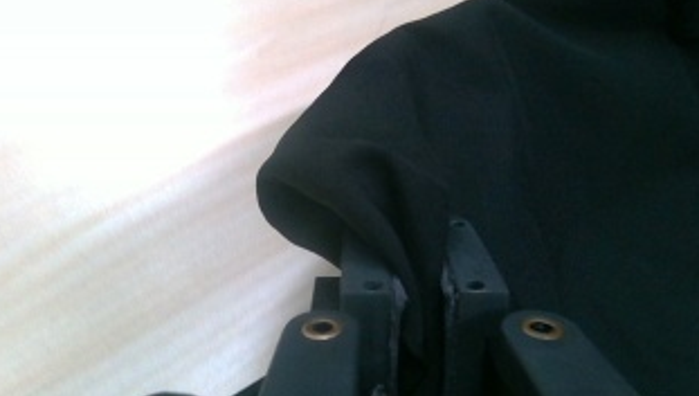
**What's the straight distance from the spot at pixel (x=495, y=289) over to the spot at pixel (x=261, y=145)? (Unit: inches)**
6.3

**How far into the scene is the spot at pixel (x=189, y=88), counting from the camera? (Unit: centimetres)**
23.6

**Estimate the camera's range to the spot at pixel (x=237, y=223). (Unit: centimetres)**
19.0

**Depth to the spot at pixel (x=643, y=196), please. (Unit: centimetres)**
18.6

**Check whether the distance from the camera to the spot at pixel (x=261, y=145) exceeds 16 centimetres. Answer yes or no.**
yes

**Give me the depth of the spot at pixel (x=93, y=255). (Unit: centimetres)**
17.0

